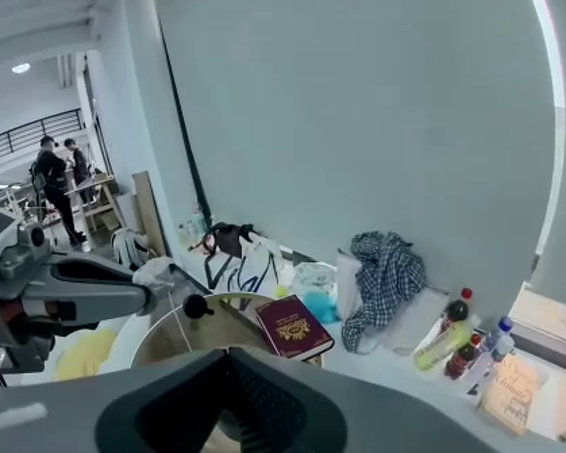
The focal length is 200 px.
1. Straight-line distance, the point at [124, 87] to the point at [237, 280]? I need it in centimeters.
174.1 centimeters.
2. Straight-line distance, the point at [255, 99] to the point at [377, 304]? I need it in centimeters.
88.2 centimeters.
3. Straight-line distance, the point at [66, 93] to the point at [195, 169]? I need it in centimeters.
702.0 centimeters.
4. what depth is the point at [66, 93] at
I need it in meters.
3.472 meters.
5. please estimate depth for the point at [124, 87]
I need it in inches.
46.3 inches.
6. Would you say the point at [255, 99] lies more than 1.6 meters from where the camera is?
No.
